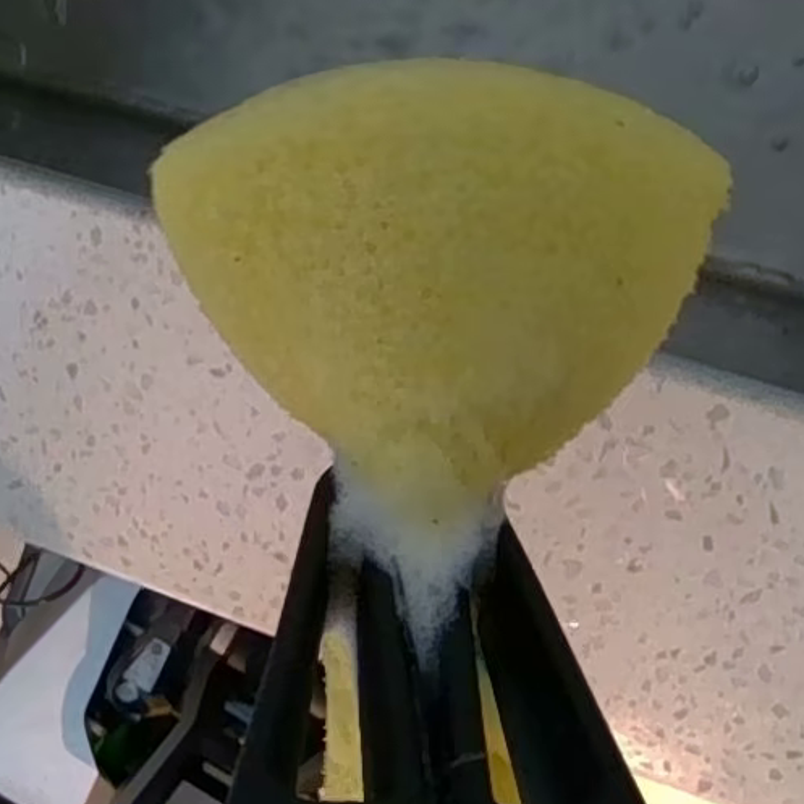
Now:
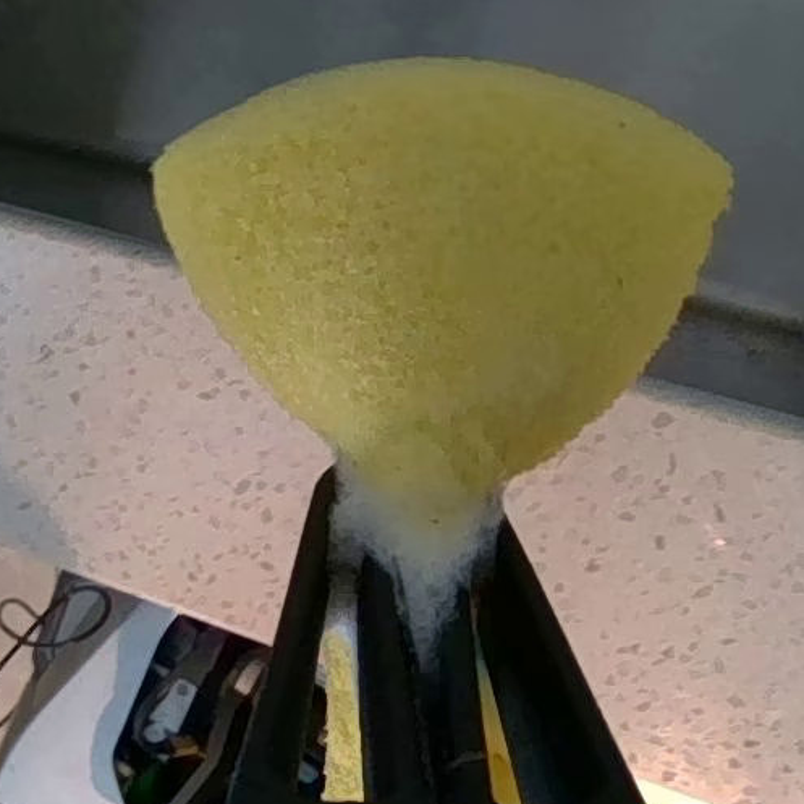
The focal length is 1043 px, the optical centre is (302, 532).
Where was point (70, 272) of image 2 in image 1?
[68, 233]
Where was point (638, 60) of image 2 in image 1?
[664, 12]
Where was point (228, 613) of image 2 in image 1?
[237, 605]
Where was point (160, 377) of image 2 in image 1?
[167, 351]
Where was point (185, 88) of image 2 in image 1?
[178, 27]
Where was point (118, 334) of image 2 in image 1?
[121, 302]
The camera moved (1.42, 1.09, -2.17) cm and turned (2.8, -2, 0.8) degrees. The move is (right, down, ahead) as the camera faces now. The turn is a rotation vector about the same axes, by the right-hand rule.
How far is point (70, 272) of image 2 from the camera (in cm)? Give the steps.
Same point in image 1: (68, 233)
Lens distortion: small
Without the rotation = (68, 233) rotated by (-2.8, 2, -0.8) degrees = (105, 292)
Shift in x = 105 - 70 = 35 px
Pixels from centre = 105 - 302 = -197 px
Depth = (focal length * move right - pixels from centre * move ahead) / shift = (1043 * 1.42 - (-197) * (-2.17)) / 35 = (1481.06 - 427.49) / 35 = 1053.57 / 35 = 30.1 cm
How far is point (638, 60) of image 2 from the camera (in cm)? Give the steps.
Same point in image 1: (664, 12)
Lens distortion: small
Without the rotation = (664, 12) rotated by (-2.8, 2, -0.8) degrees = (690, 63)
Shift in x = 690 - 638 = 52 px
Pixels from centre = 690 - 302 = 388 px
Depth = (focal length * move right - pixels from centre * move ahead) / shift = (1043 * 1.42 - 388 * (-2.17)) / 52 = (1481.06 - (-841.96)) / 52 = 2323.02 / 52 = 44.7 cm
